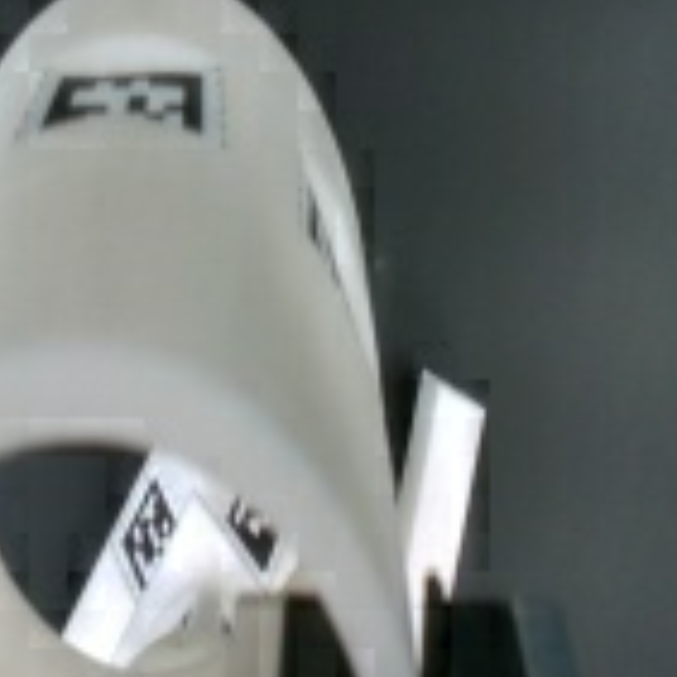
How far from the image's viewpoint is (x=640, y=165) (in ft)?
1.126

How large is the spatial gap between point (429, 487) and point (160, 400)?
0.833 feet

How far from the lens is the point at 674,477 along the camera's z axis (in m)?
0.353

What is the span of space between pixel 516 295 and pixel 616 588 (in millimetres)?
90

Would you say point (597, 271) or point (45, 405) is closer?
point (45, 405)

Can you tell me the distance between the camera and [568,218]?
341 millimetres

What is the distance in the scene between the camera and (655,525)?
1.160 feet

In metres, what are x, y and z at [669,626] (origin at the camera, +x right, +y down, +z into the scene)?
(0.154, 0.075, 0.357)

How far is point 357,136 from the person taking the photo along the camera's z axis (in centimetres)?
32.8

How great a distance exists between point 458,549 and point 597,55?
140mm

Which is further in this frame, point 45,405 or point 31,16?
point 31,16

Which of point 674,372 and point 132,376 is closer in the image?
point 132,376

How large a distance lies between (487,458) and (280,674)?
27.6 cm

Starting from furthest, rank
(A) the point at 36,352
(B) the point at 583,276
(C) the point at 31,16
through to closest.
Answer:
(B) the point at 583,276 → (C) the point at 31,16 → (A) the point at 36,352

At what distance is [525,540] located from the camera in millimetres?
347

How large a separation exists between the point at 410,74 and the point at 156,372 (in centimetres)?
28.1

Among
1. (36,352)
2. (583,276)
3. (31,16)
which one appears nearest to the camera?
(36,352)

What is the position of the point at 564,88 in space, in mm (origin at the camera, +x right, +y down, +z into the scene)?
(102, -63, 338)

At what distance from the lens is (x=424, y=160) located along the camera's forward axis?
33.2 centimetres

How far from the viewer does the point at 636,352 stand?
13.69 inches

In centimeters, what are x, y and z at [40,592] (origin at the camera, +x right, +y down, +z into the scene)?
(-12.4, 6.0, 32.4)

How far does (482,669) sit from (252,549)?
0.248 m

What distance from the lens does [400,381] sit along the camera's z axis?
0.336 metres
